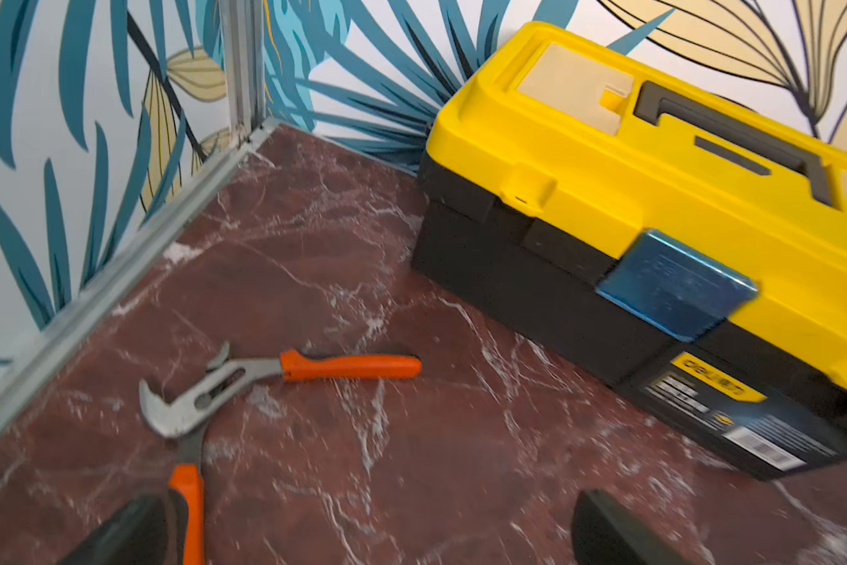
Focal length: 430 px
[request] Need the vertical delta between the gripper's pointing axis and the toolbox near (620,202) in tool coordinates.
[reply] 2 mm up.
[request] Which way should I jog the tool to line it up with the toolbox near (620,202), left or right?
1) left 2) right
[reply] 2
[request] Find the depth of the toolbox near (620,202).
1) 64 mm 2) 102 mm 3) 163 mm 4) 260 mm
[reply] 4
